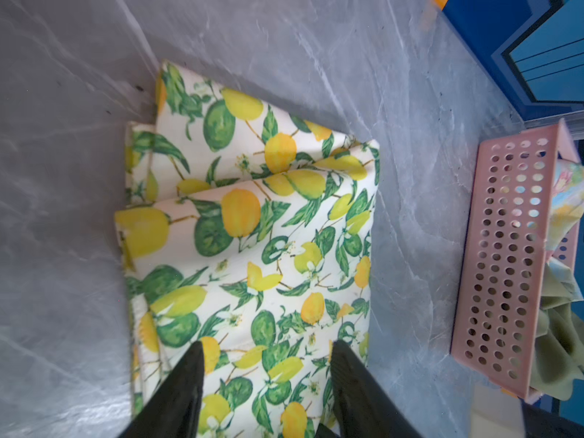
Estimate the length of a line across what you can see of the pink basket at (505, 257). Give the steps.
Actual size: about 31.2 cm
Edges: (485, 374), (534, 129)
Size in pixels = sqrt((534 - 485)^2 + (374 - 129)^2) = 250 px
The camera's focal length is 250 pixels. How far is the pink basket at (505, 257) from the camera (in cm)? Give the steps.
Distance = focal length * actual size / size in pixels = 250 * 31.2 / 250 = 31.2 cm
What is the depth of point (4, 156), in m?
0.103
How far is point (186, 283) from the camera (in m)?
0.117
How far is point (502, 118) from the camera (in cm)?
43.0
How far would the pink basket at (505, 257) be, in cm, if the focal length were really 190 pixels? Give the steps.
Distance = focal length * actual size / size in pixels = 190 * 31.2 / 250 = 23.7 cm
